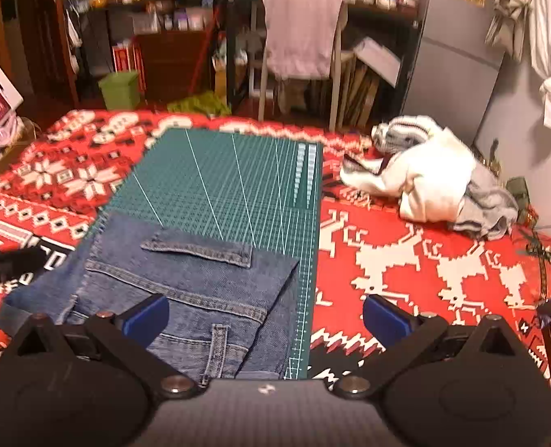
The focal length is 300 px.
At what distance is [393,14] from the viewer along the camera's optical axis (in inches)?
45.53

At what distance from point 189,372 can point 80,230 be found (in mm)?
263

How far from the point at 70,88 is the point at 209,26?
3.656 feet

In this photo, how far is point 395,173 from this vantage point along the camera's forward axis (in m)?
0.402

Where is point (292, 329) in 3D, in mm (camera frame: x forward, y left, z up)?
(279, -17, -102)

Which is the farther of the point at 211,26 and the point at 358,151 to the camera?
the point at 211,26

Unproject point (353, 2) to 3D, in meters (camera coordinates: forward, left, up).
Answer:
(1.170, -0.401, 1.101)

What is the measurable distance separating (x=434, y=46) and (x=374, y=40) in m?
0.331

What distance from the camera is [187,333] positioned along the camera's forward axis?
0.245 m

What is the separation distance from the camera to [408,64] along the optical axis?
4.270 ft

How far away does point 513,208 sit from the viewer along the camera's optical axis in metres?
0.409

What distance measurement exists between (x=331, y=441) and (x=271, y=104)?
191.6cm

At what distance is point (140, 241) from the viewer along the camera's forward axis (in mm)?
310

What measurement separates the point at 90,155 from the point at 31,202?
14.7cm

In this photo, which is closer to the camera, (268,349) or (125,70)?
(268,349)

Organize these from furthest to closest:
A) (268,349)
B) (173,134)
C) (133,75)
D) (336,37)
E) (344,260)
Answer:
1. (133,75)
2. (336,37)
3. (173,134)
4. (344,260)
5. (268,349)

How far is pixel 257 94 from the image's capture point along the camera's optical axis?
1864mm

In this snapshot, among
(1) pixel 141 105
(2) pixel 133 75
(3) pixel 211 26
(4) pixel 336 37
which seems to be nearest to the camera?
(4) pixel 336 37

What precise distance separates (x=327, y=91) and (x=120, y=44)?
4.858ft

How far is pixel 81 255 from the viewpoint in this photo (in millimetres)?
305

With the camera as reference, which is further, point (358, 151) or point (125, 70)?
point (125, 70)

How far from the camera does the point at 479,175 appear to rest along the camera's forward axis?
0.416 m

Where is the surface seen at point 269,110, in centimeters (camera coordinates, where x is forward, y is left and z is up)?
(173.0, 3.4, 68.2)
